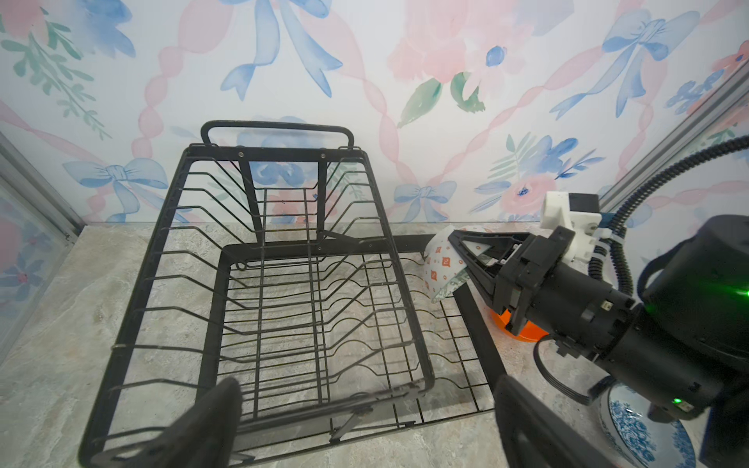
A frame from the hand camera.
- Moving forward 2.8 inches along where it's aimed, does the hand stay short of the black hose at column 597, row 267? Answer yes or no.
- Yes
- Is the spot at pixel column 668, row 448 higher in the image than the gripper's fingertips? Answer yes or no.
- No.
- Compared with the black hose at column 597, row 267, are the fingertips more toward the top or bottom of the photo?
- The fingertips are closer to the bottom edge than the black hose at column 597, row 267.
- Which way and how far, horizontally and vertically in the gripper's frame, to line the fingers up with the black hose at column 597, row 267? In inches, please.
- Shift 8.2 inches to the right and 1.5 inches down.
